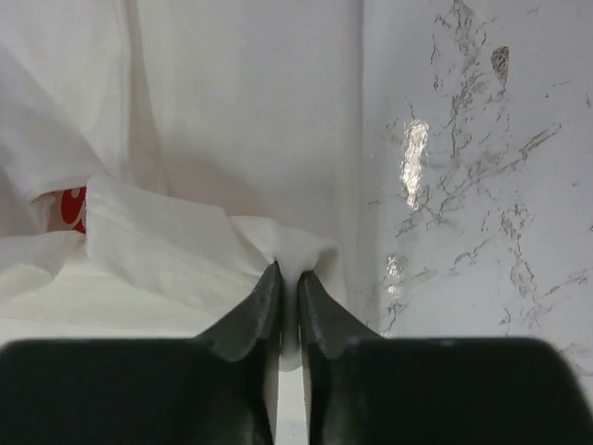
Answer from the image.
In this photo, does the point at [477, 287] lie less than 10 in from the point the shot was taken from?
Yes
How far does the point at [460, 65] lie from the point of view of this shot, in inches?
6.1 in
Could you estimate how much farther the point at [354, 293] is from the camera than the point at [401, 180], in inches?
1.3 in
